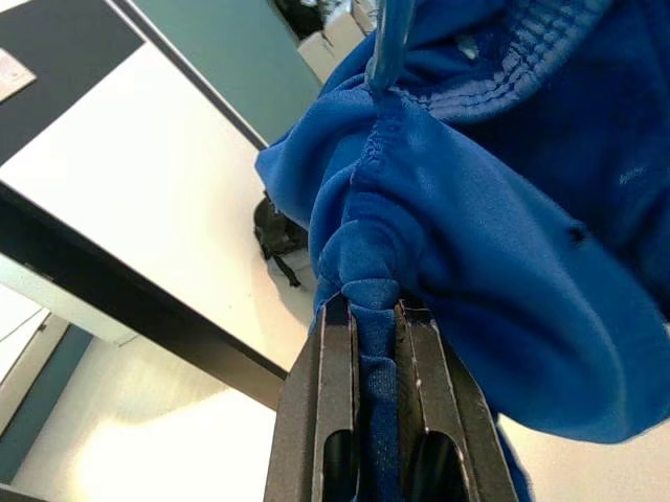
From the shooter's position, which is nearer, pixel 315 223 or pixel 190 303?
pixel 315 223

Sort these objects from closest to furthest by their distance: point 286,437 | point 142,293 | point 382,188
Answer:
point 286,437 → point 382,188 → point 142,293

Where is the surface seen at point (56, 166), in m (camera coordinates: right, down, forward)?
(-0.574, -0.170, 0.861)

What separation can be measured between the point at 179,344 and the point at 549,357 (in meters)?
1.03

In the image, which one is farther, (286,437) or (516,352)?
(516,352)

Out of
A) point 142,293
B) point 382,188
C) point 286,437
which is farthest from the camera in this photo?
point 142,293

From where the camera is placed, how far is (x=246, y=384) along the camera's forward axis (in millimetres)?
1115

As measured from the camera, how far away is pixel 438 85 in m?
0.12

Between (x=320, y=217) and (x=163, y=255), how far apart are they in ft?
3.10

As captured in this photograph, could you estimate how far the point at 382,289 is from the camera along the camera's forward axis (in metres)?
0.09

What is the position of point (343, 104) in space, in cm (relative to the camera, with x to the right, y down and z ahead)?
(0.2, -3.9, 11.3)

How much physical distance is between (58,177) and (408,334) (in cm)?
98.1

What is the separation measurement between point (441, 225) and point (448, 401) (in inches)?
1.77

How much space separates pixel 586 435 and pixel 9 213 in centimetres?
98.0

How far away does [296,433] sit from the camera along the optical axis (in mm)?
68

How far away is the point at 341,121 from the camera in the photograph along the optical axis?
113 millimetres

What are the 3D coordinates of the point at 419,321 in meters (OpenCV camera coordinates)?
(0.016, 0.014, 0.086)

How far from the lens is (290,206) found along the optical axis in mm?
140

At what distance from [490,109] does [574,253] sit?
47 mm

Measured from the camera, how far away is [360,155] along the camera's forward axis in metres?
0.11

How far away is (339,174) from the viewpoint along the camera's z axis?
0.11 meters

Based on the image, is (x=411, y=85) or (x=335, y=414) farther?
(x=411, y=85)

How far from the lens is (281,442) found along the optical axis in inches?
2.66
